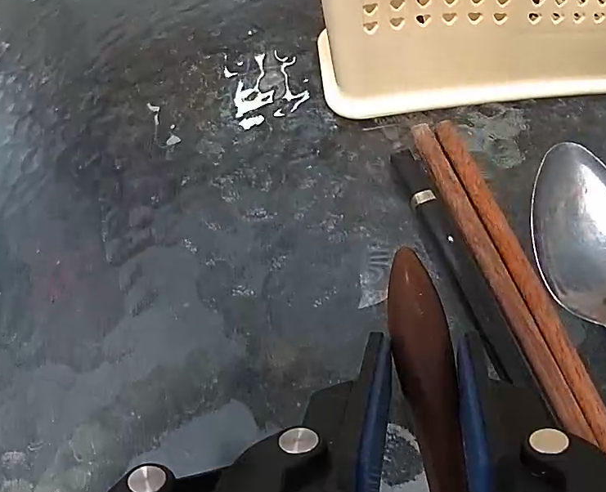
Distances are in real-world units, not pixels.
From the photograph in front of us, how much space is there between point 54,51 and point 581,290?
0.288 m

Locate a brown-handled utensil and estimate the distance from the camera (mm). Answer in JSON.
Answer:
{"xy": [428, 379], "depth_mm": 110}

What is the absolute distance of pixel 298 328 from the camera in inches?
5.61

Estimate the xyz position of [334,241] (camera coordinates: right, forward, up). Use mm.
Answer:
(10, 156, 1)

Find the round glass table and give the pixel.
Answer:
(60, 199)

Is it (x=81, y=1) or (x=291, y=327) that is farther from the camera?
(x=81, y=1)

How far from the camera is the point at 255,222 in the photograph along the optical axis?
165mm

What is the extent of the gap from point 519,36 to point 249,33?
129mm

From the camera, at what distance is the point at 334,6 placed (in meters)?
0.145

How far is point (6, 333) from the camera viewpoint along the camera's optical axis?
0.157 m

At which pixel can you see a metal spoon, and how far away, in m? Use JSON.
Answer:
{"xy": [588, 232], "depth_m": 0.124}

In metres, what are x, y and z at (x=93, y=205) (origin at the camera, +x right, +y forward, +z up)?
(-0.081, 0.181, 0.014)

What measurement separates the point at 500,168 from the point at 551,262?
43mm

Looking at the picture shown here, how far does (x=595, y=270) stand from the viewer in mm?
122

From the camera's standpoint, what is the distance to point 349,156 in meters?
0.174

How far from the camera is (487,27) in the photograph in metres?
0.150

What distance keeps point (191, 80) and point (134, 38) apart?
63 mm

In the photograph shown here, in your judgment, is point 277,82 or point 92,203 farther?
point 277,82

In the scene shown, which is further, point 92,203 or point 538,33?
point 92,203

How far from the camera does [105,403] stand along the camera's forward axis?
0.139m
